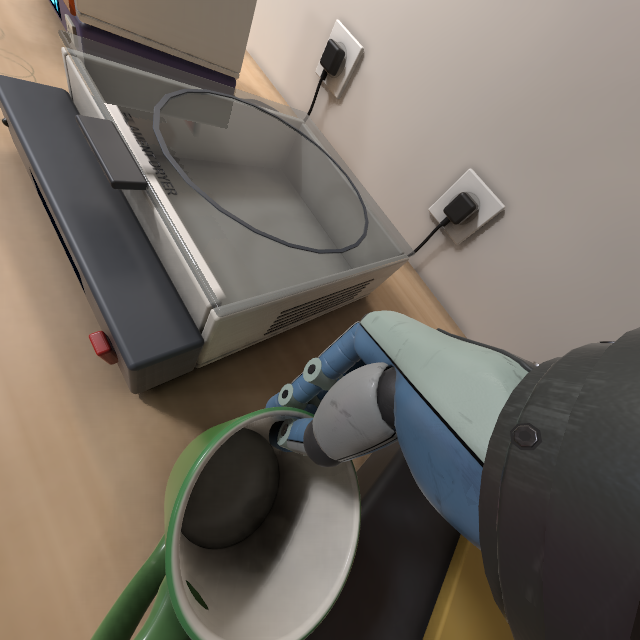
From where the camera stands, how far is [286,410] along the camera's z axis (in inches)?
4.62

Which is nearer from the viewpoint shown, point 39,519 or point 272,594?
point 272,594

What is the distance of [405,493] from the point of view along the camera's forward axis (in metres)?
0.199

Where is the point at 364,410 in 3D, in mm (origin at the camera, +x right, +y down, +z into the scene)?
(13, 26, 75)

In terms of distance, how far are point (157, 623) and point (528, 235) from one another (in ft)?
1.726

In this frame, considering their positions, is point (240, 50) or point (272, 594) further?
point (240, 50)

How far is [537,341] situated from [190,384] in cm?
50.6

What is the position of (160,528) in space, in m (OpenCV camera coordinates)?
(-0.101, 0.132, 0.162)

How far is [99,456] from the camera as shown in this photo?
164 mm

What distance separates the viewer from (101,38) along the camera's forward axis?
1.000ft

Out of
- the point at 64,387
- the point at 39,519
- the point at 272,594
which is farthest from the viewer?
the point at 64,387

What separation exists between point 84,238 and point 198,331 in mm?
93

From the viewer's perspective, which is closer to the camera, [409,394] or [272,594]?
[409,394]

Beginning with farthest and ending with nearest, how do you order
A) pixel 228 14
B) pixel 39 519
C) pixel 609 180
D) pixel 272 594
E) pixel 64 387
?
1. pixel 228 14
2. pixel 609 180
3. pixel 64 387
4. pixel 39 519
5. pixel 272 594

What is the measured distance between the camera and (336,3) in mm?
470

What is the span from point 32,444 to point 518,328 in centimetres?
57.9

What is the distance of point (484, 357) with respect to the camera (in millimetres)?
60

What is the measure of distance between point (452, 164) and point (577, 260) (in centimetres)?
23.3

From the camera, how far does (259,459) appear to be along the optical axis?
7.28 inches

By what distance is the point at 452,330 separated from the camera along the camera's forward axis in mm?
476

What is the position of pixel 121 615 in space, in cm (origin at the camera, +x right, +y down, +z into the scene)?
(-8.3, 12.3, 10.7)

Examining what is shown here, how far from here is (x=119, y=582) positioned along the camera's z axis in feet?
0.472

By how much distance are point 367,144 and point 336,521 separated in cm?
59.6
